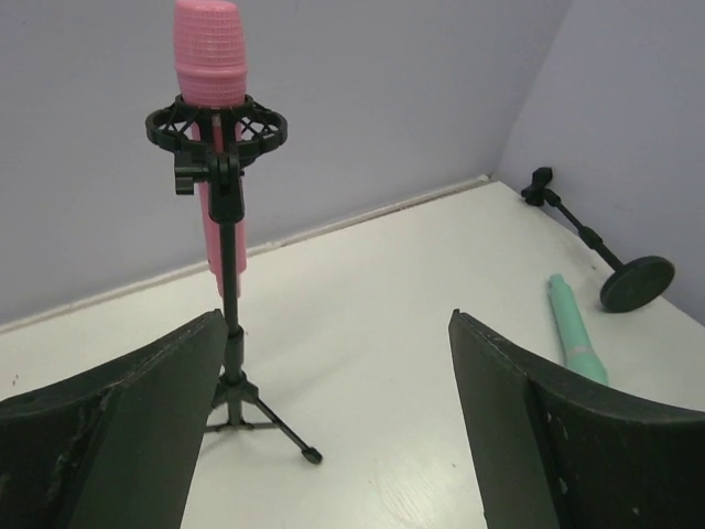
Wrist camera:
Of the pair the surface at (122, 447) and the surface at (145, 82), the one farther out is the surface at (145, 82).
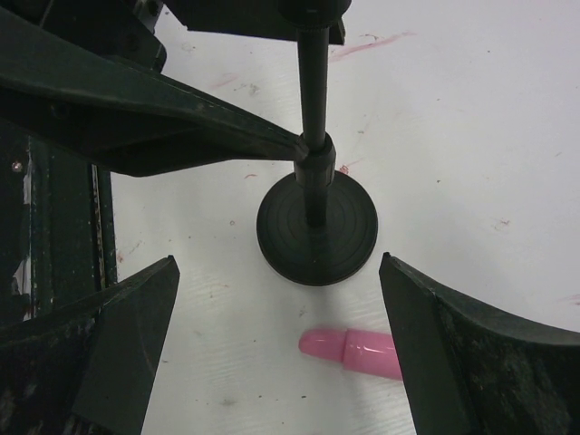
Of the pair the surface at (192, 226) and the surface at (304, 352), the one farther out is the surface at (192, 226).
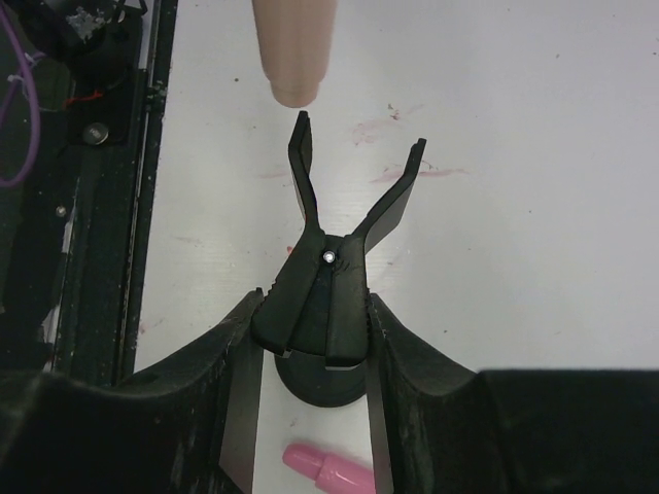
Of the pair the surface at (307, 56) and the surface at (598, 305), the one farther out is the surface at (598, 305).
